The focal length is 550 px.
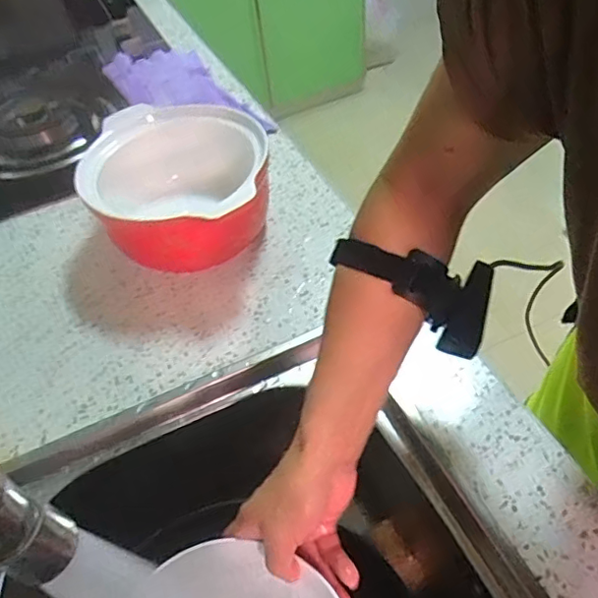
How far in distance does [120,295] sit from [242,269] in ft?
0.467

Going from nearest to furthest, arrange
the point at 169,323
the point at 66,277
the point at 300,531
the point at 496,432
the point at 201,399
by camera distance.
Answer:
the point at 300,531 < the point at 496,432 < the point at 201,399 < the point at 169,323 < the point at 66,277

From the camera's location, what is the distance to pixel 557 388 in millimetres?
546

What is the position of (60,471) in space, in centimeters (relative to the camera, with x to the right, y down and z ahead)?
(-21.7, 15.7, 50.4)

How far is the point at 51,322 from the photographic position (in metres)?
0.615

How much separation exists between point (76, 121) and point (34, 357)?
0.428 m

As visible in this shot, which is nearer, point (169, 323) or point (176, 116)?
point (169, 323)

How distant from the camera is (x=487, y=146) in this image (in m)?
0.332

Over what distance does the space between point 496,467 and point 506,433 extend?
0.112ft

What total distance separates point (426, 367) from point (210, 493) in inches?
9.69

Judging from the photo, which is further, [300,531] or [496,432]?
[496,432]

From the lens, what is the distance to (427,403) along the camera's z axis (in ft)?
1.642

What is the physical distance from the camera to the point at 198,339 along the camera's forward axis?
0.577 meters

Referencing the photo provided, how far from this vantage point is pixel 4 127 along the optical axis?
81.9cm

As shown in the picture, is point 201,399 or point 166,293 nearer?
point 201,399

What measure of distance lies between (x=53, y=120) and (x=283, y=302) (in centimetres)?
49.7

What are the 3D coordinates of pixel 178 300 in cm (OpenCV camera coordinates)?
(-13.4, 0.2, 61.7)

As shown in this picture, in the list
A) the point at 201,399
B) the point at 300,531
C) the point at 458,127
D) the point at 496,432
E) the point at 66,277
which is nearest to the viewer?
the point at 458,127

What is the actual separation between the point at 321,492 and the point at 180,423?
7.66 inches

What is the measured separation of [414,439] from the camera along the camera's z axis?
47.9 cm

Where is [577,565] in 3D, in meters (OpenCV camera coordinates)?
(0.203, 0.194, 0.404)

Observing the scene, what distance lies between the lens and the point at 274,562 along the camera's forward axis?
387 millimetres

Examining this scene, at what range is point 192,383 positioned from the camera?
21.03 inches
